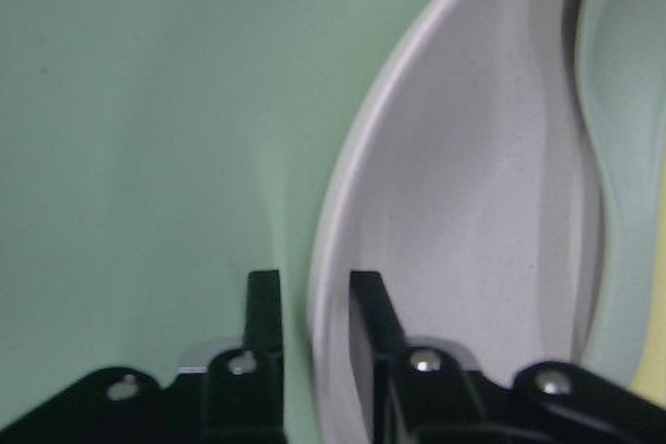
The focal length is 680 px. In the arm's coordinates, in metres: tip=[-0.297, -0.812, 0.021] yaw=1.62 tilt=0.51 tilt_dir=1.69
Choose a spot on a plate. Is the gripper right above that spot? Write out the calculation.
Plate: pixel (463, 193)
Spot straight below the gripper: (319, 316)
Offset right in the picture ≈ 0.045 m
Offset up in the picture ≈ 0.023 m
Picture right, in the arm's axes = (cos(yaw), sin(yaw)) = (cos(1.62), sin(1.62)) = (-0.049, 0.999)
Picture up, in the arm's axes = (-sin(yaw), cos(yaw)) = (-0.999, -0.049)
Move = offset right × picture right + offset up × picture up = 0.045 × (-0.049, 0.999) + 0.023 × (-0.999, -0.049) = (-0.025, 0.044) m
Goal = tip + move = (-0.297, -0.812) + (-0.025, 0.044) = (-0.322, -0.768) m
Distance to move = √((-0.025)² + 0.044²) = 0.051 m
Lined up (within 0.02 m)? 0.051 ≥ 0.02, so no
